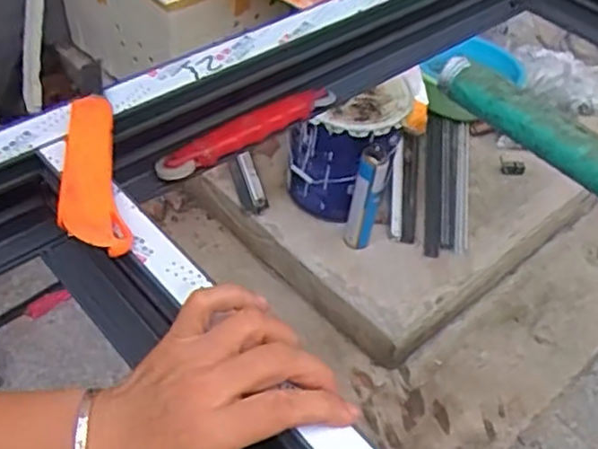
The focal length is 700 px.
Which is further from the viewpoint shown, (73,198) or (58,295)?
(58,295)

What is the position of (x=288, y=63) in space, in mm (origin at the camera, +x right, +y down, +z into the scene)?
(-10, -147, 640)

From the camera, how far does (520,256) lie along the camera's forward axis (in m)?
1.94

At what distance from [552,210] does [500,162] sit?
201 millimetres

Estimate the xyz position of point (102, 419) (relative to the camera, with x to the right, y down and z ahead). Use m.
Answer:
(-0.107, 0.107, 0.380)

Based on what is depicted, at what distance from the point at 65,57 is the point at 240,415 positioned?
2.37 m

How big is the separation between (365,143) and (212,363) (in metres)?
1.29

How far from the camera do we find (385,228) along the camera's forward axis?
1.81 m

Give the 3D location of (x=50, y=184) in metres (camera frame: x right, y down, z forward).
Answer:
(-0.184, -0.030, 0.514)

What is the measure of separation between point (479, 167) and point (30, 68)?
155.1 cm

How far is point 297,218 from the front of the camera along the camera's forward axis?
1.84 m

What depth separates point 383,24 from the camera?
2.316 ft

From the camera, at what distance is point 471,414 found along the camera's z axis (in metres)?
1.64

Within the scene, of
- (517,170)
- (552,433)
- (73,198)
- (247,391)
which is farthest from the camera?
(517,170)

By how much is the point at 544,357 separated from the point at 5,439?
1.63 m

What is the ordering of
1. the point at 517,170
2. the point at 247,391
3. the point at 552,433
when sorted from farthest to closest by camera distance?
the point at 517,170, the point at 552,433, the point at 247,391

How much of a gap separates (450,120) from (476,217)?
1.134ft

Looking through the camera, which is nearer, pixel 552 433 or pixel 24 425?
pixel 24 425

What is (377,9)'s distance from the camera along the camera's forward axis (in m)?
0.69

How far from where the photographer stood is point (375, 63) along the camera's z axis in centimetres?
72.8

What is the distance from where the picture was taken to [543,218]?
1.98 meters

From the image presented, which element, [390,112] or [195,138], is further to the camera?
[390,112]

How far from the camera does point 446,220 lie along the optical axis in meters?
1.84
